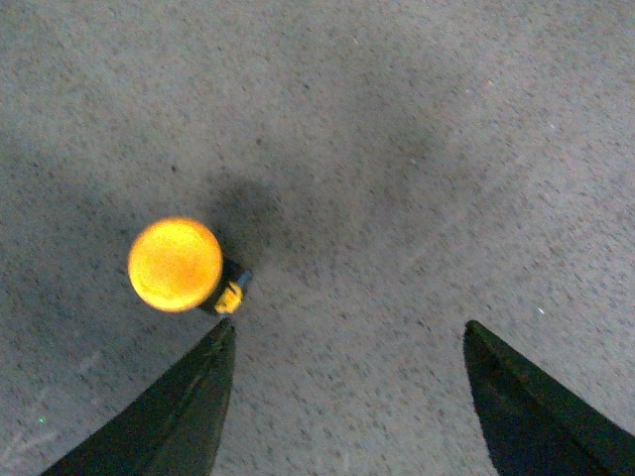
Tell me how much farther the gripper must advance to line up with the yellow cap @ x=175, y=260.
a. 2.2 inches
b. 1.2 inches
a
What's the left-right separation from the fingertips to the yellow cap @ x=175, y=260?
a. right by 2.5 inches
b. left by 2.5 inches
b
